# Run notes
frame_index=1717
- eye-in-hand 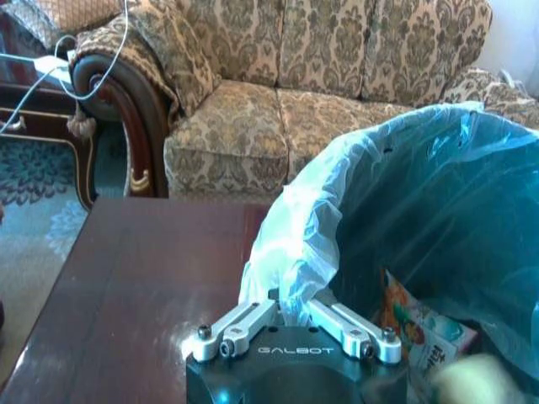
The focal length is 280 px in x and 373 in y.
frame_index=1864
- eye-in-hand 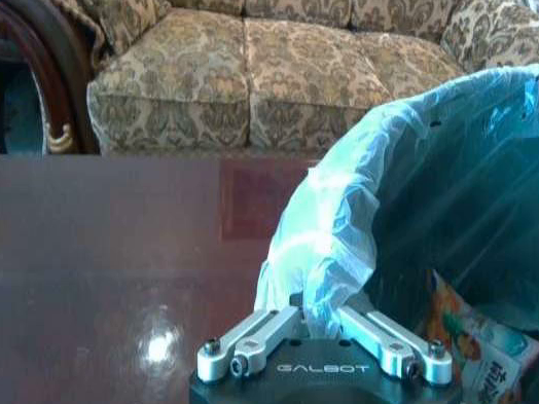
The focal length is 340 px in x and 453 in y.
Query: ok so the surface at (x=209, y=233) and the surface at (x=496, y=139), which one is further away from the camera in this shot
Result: the surface at (x=209, y=233)
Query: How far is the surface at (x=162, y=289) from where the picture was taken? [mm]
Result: about 574 mm
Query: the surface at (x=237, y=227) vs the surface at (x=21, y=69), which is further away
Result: the surface at (x=21, y=69)
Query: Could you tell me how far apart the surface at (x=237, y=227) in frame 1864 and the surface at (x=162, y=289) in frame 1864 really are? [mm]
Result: about 166 mm
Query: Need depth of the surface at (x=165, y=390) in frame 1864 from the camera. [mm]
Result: about 474 mm
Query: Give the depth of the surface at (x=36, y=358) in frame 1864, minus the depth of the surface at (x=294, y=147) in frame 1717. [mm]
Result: -708 mm
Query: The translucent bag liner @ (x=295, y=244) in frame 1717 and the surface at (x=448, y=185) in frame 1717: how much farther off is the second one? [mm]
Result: about 69 mm
